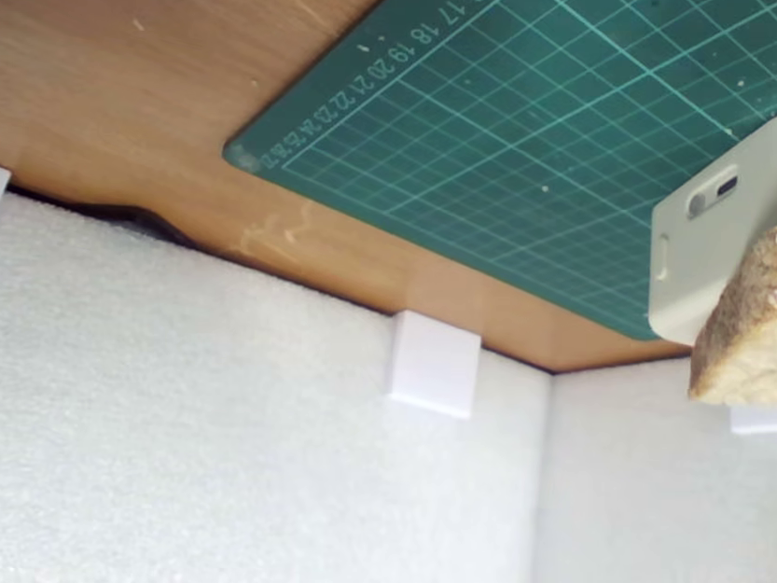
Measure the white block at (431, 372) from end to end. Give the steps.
Physical size ≈ 6.8 cm
Edge pixels: (426, 408), (439, 321)
Size in the image = √((439 - 426)² + (408 - 321)²) = 88 px
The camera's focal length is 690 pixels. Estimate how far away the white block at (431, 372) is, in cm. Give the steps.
Distance = focal length · physical size / size in the image = 690 · 6.8 / 88 = 53.3 cm
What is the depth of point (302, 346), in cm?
49.1
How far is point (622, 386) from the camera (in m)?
0.580
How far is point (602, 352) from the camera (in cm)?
57.3
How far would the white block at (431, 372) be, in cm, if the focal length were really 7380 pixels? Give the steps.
Distance = focal length · physical size / size in the image = 7380 · 6.8 / 88 = 570.3 cm
